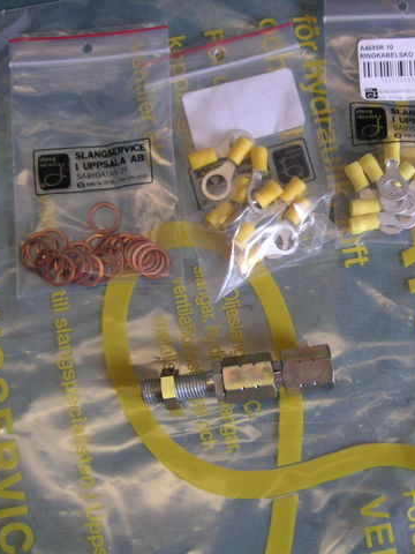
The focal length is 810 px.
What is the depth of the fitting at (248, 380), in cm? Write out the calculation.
Edge pixels: (140, 391), (332, 365)
True size: about 9.2 cm
Apparent size = sqrt((332 - 140)^2 + (391 - 365)^2) = 194 px
Depth = focal length * true size / apparent size = 810 * 9.2 / 194 = 38.4 cm
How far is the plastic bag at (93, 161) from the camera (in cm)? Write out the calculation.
Edge pixels: (88, 32), (98, 284)
True size: about 12.5 cm
Apparent size = sqrt((98 - 88)^2 + (284 - 32)^2) = 252 px
Depth = focal length * true size / apparent size = 810 * 12.5 / 252 = 40.2 cm
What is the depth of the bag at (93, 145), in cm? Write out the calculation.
Edge pixels: (87, 34), (98, 286)
True size: about 12.5 cm
Apparent size = sqrt((98 - 87)^2 + (286 - 34)^2) = 252 px
Depth = focal length * true size / apparent size = 810 * 12.5 / 252 = 40.2 cm
